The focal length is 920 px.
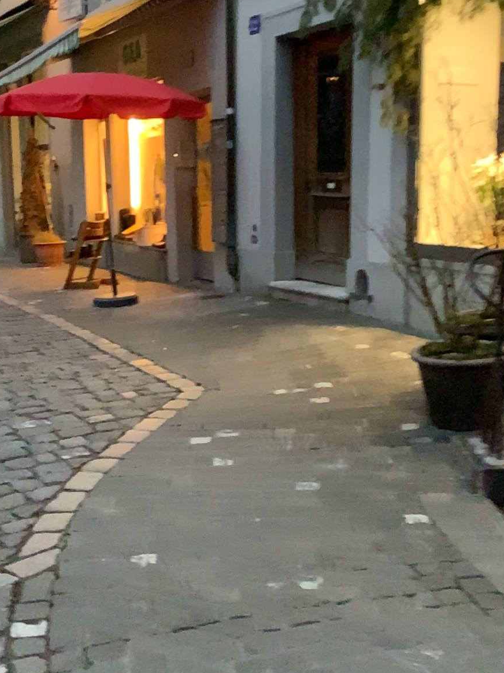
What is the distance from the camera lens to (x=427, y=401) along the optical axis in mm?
4561

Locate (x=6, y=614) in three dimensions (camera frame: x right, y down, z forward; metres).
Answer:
(-0.74, 0.84, 2.82)

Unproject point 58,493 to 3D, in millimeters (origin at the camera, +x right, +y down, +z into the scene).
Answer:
(-794, 643, 3821)

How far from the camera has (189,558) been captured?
3165 millimetres

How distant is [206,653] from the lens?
2.55m

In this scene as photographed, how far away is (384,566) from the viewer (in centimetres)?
305

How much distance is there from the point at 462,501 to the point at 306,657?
4.48 ft

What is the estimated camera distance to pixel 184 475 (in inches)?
157

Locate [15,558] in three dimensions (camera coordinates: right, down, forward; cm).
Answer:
(-82, 76, 322)

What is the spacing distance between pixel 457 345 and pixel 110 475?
1.68 meters

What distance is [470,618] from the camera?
8.83ft

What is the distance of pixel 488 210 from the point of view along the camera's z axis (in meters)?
4.63

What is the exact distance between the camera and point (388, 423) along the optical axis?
4.71m

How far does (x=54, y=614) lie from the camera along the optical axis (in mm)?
2804
